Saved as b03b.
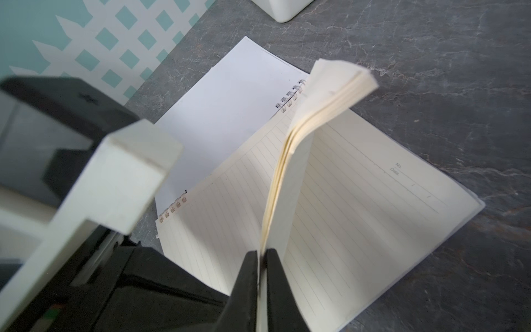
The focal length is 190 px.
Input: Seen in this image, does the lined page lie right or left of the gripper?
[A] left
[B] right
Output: B
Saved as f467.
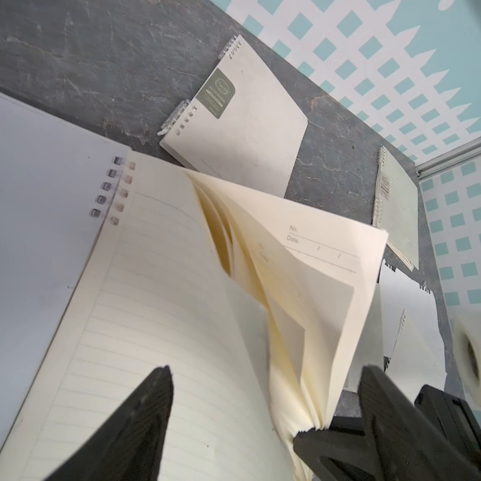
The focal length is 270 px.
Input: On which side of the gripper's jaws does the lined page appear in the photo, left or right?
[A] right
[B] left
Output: B
